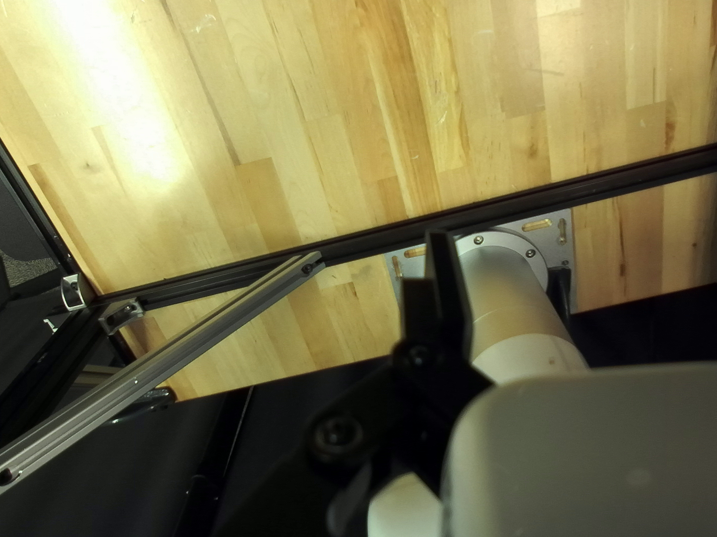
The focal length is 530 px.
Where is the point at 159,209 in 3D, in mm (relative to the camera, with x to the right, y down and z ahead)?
(-185, -56, 502)

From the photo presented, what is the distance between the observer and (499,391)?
0.252ft

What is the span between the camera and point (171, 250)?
524mm

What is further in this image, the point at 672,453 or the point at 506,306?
the point at 506,306

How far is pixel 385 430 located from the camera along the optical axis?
0.308 feet

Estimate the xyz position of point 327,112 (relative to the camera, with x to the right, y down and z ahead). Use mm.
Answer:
(-26, -135, 457)

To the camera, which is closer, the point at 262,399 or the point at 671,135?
the point at 671,135

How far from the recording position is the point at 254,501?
0.085 metres

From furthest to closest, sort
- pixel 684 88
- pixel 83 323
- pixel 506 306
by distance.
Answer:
pixel 83 323, pixel 684 88, pixel 506 306

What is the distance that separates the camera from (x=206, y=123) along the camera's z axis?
463 millimetres

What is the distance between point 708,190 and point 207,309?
50.1cm

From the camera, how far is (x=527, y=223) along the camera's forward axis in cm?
50.0

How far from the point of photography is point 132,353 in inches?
22.10

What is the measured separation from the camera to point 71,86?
0.448m

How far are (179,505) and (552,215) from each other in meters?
0.653

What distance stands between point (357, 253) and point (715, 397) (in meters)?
0.444

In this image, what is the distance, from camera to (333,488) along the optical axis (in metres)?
0.087

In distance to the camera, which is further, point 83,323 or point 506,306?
point 83,323

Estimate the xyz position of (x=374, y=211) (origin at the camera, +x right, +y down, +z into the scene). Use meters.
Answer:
(0.016, -0.055, 0.503)

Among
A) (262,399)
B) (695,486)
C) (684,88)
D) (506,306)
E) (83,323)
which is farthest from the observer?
(262,399)

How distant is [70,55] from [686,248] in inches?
23.23

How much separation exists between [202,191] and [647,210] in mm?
424
